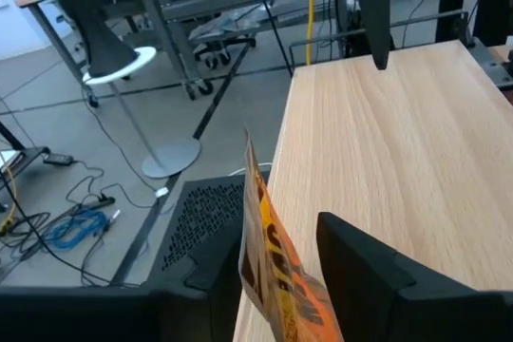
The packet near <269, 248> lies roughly 10 mm from the fingertips.
